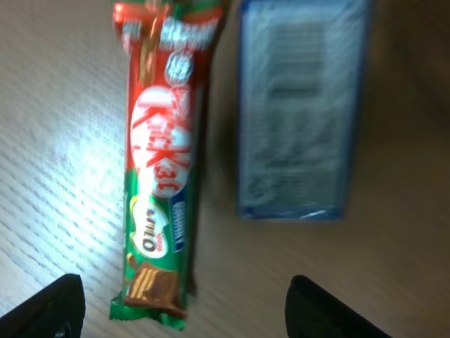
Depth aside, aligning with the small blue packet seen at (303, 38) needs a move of 1.5 inches right and 2.7 inches up.
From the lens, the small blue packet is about 4.0 inches away.
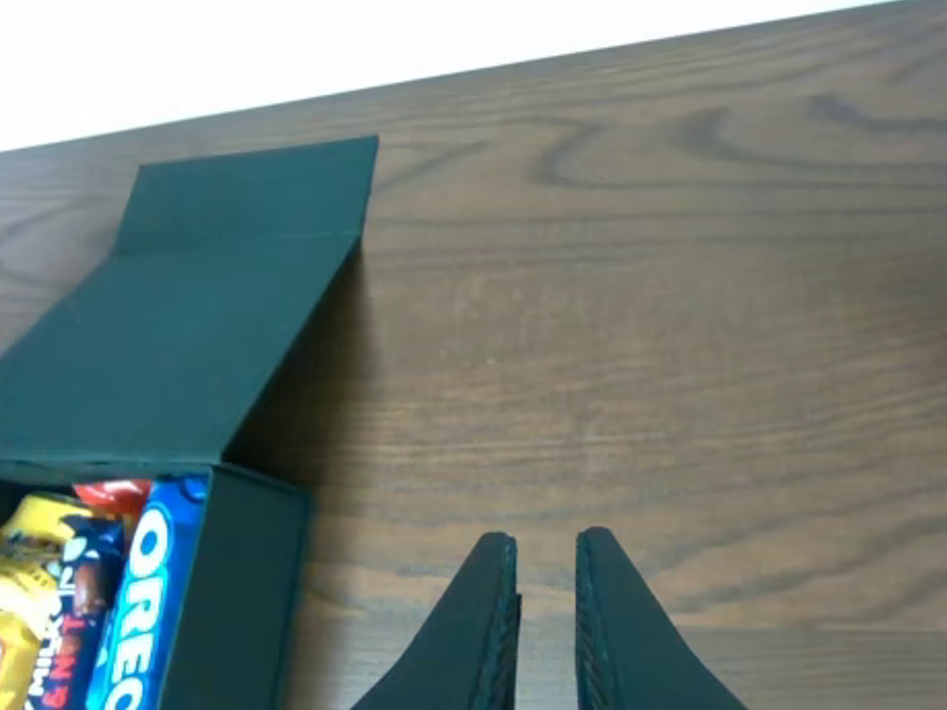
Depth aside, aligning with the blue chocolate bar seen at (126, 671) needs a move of 6.8 inches left and 6.8 inches down.
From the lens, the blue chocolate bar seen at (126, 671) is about 10.9 inches away.
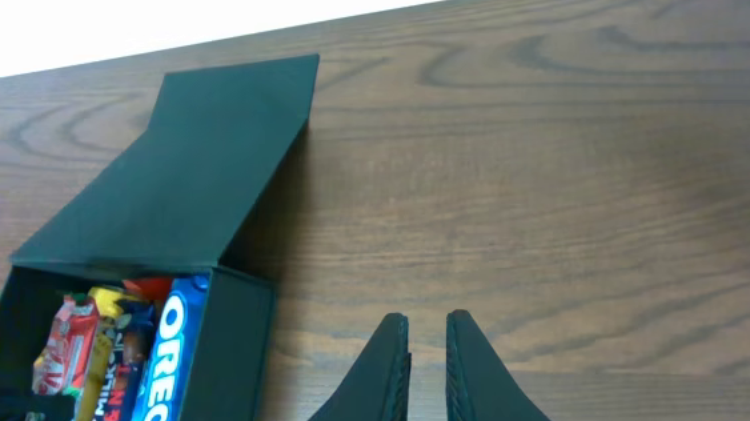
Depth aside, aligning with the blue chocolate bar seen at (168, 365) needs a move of 6.7 inches left and 6.2 inches down.
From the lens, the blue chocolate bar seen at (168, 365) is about 11.3 inches away.
